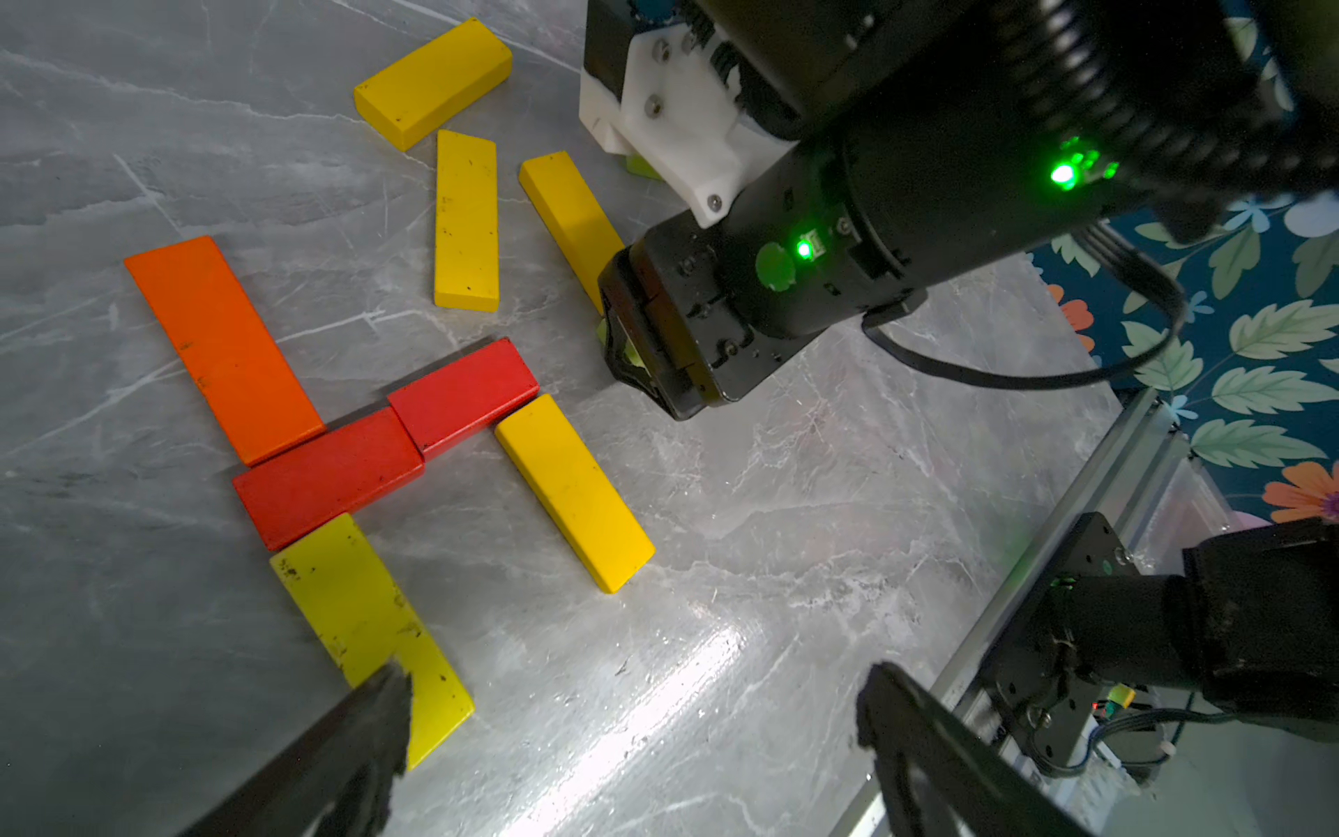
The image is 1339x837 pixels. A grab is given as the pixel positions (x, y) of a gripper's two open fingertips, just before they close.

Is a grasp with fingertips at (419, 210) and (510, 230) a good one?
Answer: Yes

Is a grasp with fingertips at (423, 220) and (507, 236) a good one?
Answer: Yes

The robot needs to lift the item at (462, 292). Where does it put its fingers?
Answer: [[413, 217], [516, 233]]

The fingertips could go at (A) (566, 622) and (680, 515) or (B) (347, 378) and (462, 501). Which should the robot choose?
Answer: B

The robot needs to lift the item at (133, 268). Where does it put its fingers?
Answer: [[394, 380], [407, 511]]

